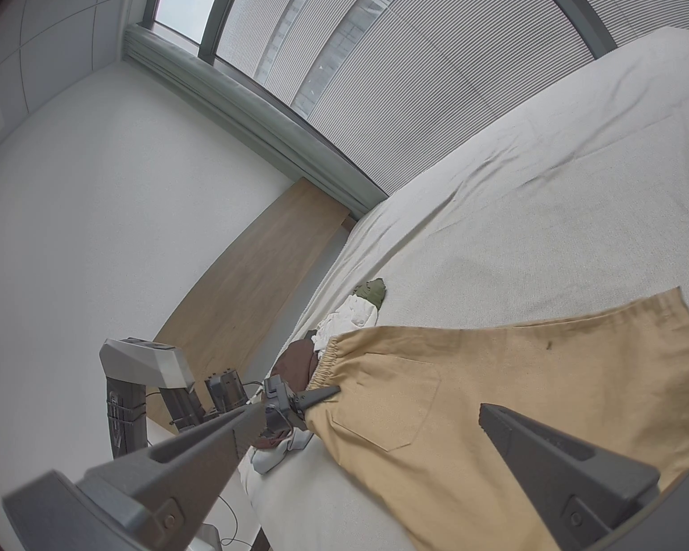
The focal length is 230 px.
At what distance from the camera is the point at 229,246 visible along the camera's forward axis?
109.3 centimetres

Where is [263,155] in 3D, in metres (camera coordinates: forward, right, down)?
(1.415, -0.541, -0.785)

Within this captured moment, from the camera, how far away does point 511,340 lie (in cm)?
20.1

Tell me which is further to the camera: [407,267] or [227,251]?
[227,251]

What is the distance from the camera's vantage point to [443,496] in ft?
0.472

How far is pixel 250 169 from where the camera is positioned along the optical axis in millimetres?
1361

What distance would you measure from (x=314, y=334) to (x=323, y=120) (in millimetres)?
1229

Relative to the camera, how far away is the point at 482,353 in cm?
22.5

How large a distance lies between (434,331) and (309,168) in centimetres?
132.9

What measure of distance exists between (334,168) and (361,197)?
0.237 meters

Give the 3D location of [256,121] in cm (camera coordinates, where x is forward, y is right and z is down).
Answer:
(120.3, -53.0, -90.6)

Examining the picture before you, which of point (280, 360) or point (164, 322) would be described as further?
point (164, 322)

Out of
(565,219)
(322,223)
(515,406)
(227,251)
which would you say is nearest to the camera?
(515,406)

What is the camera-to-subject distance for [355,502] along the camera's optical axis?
22.4 cm

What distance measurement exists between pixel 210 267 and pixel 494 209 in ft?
3.662

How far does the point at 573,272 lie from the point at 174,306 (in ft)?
4.100

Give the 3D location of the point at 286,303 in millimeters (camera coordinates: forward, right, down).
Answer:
(1108, -284, 134)

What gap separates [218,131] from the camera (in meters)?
1.322

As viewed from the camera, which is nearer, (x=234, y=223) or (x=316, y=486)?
(x=316, y=486)

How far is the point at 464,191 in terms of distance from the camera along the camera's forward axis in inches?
21.34

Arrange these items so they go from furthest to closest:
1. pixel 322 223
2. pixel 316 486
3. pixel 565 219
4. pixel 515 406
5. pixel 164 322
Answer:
pixel 322 223, pixel 164 322, pixel 316 486, pixel 565 219, pixel 515 406

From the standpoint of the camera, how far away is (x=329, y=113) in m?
1.203

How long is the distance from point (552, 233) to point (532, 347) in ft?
0.572
